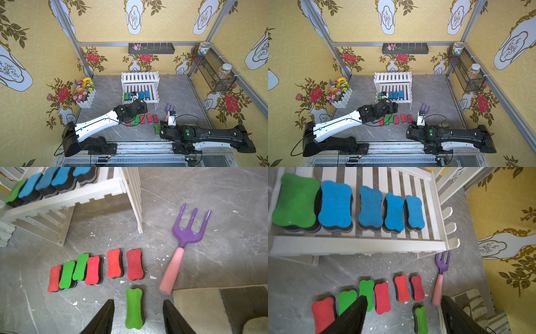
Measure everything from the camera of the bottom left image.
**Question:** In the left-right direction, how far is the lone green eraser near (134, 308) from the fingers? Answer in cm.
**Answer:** Left 0.6 centimetres.

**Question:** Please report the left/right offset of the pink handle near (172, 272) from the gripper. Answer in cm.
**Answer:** Right 7.5 centimetres.

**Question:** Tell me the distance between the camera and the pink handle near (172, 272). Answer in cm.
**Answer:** Around 20.2 centimetres.

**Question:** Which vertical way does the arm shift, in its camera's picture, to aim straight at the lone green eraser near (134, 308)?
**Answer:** Down.

